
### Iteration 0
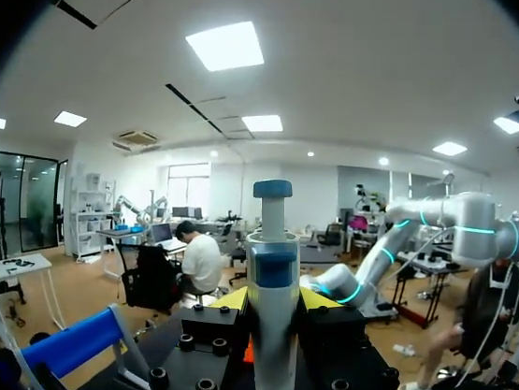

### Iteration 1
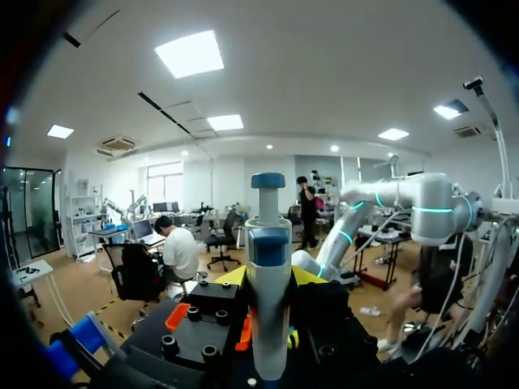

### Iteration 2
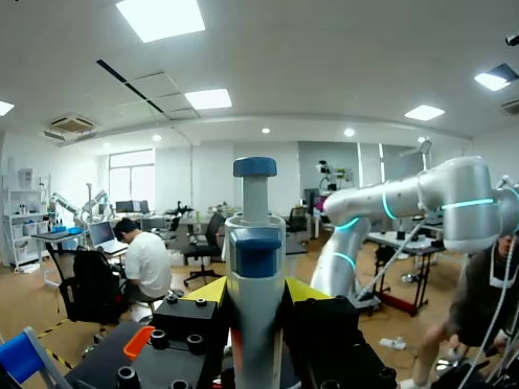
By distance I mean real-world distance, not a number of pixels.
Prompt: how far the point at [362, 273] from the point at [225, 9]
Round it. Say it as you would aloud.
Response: Three hundred seventy-two centimetres.

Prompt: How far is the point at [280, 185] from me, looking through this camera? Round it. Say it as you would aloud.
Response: Five hundred thirty-seven centimetres.

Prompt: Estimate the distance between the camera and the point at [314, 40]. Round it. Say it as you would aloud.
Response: One hundred sixty-nine centimetres.

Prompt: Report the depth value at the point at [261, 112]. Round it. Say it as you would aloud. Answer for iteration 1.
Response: Two hundred sixty-seven centimetres.

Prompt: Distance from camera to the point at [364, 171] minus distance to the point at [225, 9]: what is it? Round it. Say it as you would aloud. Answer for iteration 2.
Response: Four hundred twenty-four centimetres.

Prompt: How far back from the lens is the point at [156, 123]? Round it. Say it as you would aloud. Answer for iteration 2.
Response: Three hundred sixty-six centimetres.

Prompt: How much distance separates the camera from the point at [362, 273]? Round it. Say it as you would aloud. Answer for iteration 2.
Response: Three hundred five centimetres.

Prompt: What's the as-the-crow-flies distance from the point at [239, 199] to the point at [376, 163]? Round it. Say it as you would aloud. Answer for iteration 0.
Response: Three hundred eighty-five centimetres.

